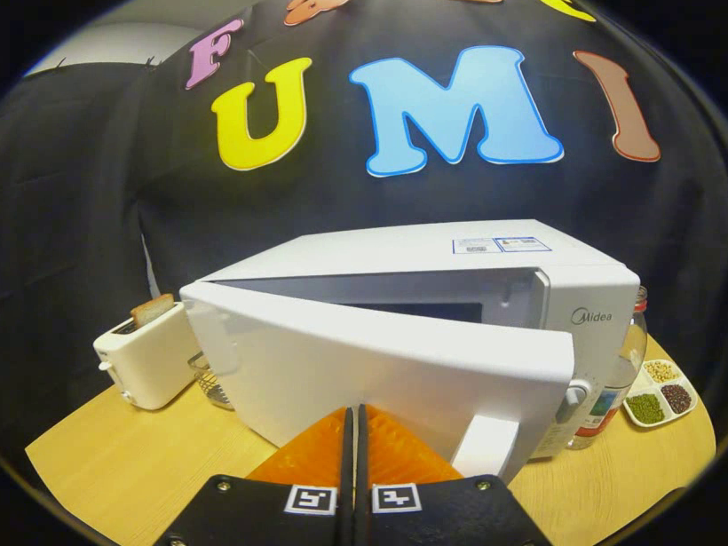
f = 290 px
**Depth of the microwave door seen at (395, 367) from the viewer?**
Roughly 4.6 inches.

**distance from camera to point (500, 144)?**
Roughly 16.4 inches.

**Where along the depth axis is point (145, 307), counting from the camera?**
Roughly 16.5 inches.

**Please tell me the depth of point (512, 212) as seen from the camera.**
Roughly 17.6 inches.

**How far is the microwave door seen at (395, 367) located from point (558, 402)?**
Roughly 2.8 inches.

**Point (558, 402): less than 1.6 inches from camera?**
No.

